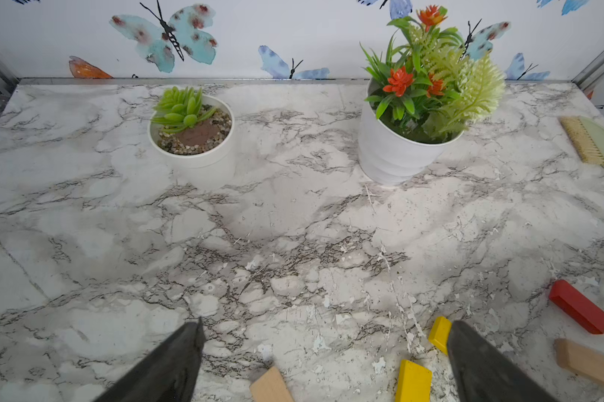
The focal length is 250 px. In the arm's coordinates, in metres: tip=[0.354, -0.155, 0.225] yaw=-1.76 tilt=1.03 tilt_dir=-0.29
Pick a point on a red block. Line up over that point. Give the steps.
Red block: pixel (566, 295)
Going straight down, the gripper lands at: (289, 347)
Error right in the image: about 0.355 m
Error up in the image: about 0.053 m
Image right, in the arm's axes = (cos(yaw), sin(yaw)) = (cos(-1.76), sin(-1.76)) = (-0.188, -0.982)
Image up, in the arm's axes = (-sin(yaw), cos(yaw)) = (0.982, -0.188)
Move = error right * image right + error up * image up = 0.355 * (-0.188, -0.982) + 0.053 * (0.982, -0.188) = (-0.015, -0.359) m
New position = tip + move = (0.354, -0.155) + (-0.015, -0.359) = (0.339, -0.514) m
Distance to move = sqrt((-0.015)^2 + (-0.359)^2) = 0.359 m
Lined up to begin with (within 0.02 m)? 0.359 >= 0.02, so no
